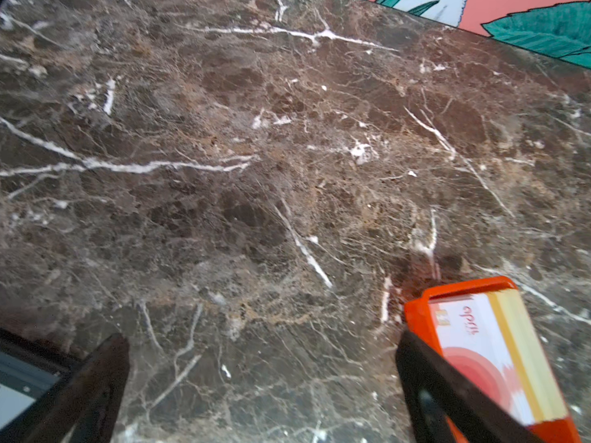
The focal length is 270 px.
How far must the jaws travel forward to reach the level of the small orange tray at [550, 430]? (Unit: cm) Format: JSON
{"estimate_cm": 4.5}

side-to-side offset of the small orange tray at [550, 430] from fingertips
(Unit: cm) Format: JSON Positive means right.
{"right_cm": 22.2}

